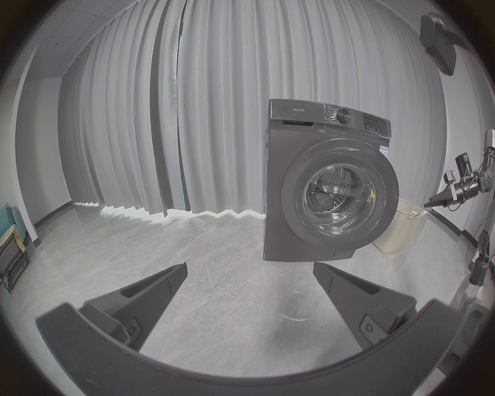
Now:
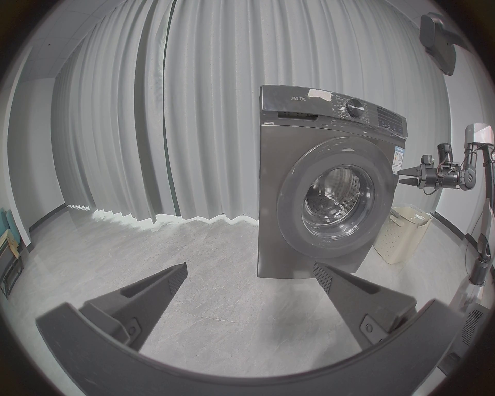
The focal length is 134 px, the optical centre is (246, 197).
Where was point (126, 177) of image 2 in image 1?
[140, 173]
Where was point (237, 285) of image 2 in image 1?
[246, 268]
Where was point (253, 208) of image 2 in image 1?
[258, 203]
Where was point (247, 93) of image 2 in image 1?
[254, 100]
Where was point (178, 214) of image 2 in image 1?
[188, 209]
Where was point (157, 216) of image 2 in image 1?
[168, 210]
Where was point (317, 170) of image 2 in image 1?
[313, 165]
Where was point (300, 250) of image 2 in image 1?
[301, 234]
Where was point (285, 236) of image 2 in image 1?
[288, 220]
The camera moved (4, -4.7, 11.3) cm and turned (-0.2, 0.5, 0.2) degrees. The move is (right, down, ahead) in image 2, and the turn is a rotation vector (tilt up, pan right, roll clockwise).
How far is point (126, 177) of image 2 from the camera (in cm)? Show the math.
In image 1: (140, 173)
Lens distortion: too large to triangulate
Depth ≈ 85.7 cm
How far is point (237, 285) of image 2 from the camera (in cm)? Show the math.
In image 1: (246, 268)
Lens distortion: too large to triangulate
Depth ≈ 61.9 cm
